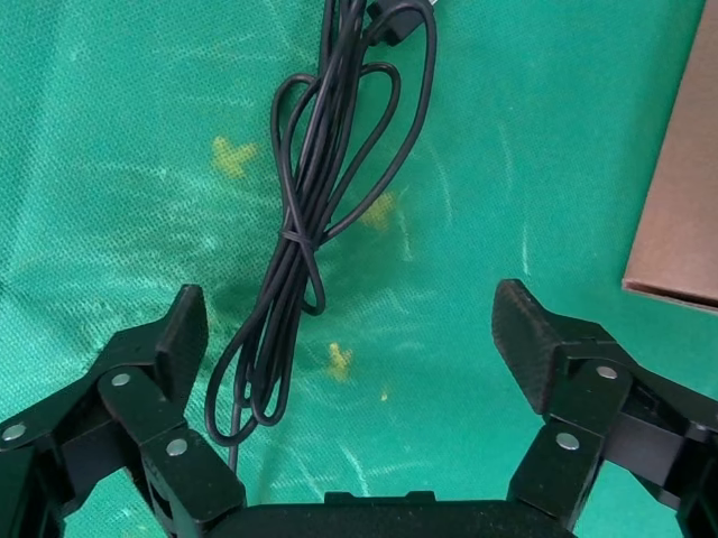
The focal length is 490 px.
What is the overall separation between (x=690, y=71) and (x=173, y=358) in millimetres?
247

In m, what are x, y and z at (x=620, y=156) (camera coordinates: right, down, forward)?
(0.115, -0.050, 0.226)

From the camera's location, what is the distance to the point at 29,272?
14.2 centimetres

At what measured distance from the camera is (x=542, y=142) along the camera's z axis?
0.208 m

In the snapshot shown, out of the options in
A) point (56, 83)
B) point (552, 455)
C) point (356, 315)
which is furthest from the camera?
point (356, 315)

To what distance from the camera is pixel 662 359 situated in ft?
0.841

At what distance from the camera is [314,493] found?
195mm

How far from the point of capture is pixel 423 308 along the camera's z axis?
200 mm

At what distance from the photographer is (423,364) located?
20.5 cm

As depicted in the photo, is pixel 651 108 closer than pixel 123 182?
No

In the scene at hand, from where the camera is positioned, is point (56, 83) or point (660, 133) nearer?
point (56, 83)

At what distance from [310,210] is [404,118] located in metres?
0.052

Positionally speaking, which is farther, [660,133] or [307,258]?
[660,133]

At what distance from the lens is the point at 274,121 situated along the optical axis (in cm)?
16.0

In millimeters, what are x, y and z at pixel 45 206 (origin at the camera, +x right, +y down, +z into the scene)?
(-96, -19, 141)

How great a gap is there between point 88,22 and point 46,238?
0.215ft

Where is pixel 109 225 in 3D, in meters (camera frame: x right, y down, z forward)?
(-0.079, -0.014, 0.148)

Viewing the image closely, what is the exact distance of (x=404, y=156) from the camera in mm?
180

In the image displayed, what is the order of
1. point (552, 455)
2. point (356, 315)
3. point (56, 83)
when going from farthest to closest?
point (356, 315) → point (56, 83) → point (552, 455)

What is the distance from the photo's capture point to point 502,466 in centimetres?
23.2

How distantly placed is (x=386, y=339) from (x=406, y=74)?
100mm

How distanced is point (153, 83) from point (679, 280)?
0.795 ft

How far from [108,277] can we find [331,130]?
8.7 cm
